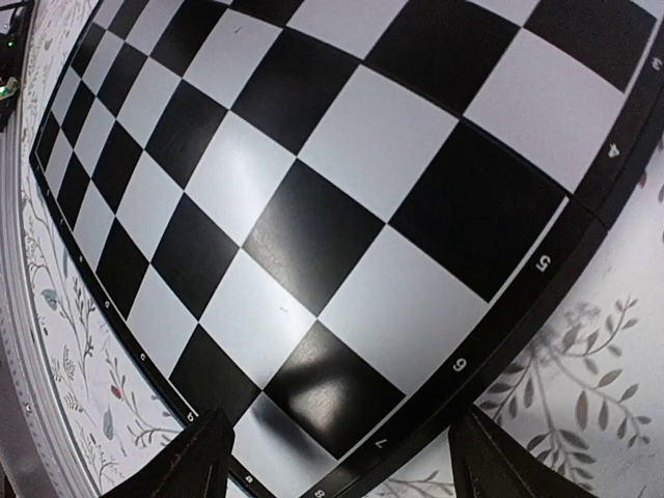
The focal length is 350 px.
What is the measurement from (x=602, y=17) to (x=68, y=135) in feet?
0.780

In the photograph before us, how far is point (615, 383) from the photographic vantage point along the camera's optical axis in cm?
7.6

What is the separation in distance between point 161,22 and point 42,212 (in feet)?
0.571

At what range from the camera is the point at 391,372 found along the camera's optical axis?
0.291 feet

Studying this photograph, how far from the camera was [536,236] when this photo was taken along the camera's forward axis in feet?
0.245

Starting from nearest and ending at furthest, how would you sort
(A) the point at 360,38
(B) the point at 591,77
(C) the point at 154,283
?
(B) the point at 591,77, (A) the point at 360,38, (C) the point at 154,283

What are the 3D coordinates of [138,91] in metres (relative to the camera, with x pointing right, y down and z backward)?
(-0.083, -0.066, -0.125)

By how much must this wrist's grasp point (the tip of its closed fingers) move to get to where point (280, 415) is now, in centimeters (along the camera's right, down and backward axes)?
(-1.8, 0.0, -0.8)

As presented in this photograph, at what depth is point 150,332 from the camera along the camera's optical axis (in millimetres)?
120

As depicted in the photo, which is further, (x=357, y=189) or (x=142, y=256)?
(x=142, y=256)

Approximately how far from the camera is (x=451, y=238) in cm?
8.2

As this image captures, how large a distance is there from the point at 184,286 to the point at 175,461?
61 mm

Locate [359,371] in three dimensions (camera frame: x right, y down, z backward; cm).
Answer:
(0.7, 3.4, -9.2)

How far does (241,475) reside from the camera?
0.361 feet

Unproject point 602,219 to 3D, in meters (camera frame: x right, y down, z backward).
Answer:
(0.065, -0.007, -0.068)

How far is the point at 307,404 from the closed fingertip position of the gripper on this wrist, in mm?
12

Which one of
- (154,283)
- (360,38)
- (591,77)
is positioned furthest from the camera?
(154,283)

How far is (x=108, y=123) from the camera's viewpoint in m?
0.133

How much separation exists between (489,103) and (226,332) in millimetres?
100

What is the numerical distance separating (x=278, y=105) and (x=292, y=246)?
0.042 meters

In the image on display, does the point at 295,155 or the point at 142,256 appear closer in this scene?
the point at 295,155

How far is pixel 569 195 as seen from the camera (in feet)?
0.234

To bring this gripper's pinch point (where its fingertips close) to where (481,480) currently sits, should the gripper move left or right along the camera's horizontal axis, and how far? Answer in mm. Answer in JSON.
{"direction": "right", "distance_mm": 38}

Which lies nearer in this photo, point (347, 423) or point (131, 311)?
point (347, 423)

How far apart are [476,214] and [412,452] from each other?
0.070 metres

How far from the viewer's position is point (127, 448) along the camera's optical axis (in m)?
0.162

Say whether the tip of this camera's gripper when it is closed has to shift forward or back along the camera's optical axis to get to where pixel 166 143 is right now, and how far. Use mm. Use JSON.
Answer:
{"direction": "forward", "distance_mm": 23}
